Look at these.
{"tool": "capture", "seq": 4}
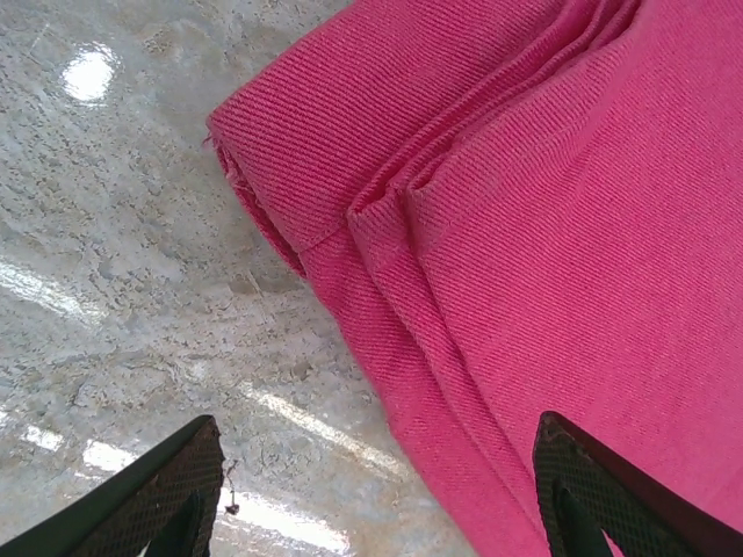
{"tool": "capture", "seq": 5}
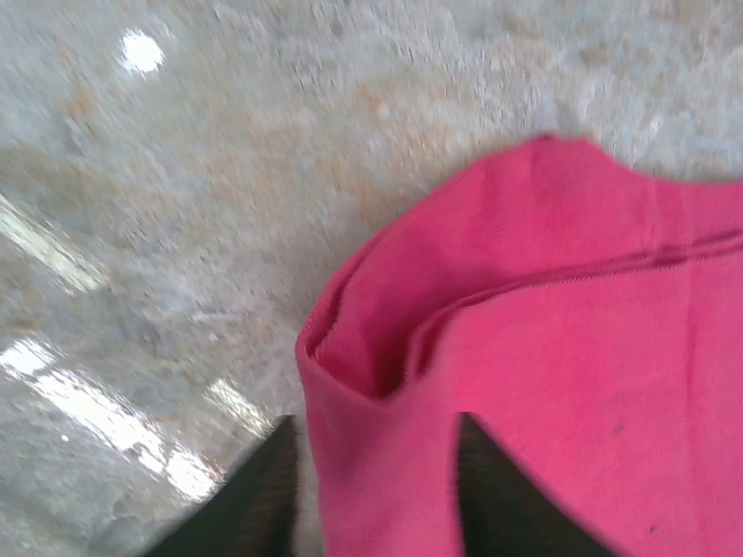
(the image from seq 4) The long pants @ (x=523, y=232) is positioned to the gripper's right.
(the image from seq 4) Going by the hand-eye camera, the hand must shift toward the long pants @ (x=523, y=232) up.
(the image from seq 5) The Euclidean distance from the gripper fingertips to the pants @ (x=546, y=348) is 0.141 meters.
